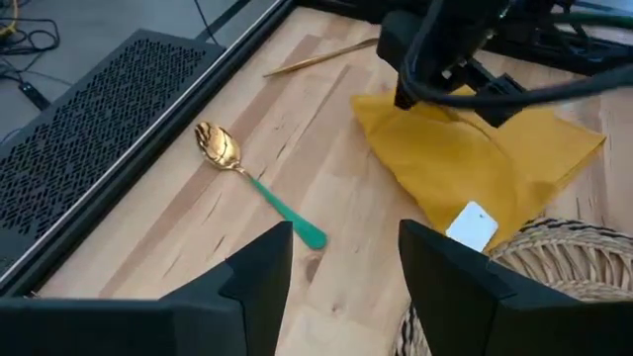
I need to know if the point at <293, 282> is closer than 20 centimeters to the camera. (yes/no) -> No.
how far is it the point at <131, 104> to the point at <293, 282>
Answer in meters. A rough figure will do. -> 0.55 meters.
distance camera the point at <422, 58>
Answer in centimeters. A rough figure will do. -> 24 centimeters.
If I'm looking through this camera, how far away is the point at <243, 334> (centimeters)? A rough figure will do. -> 6 centimeters.
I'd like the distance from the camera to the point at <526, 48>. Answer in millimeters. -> 481 millimeters.
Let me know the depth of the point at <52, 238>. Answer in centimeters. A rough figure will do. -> 31 centimeters.
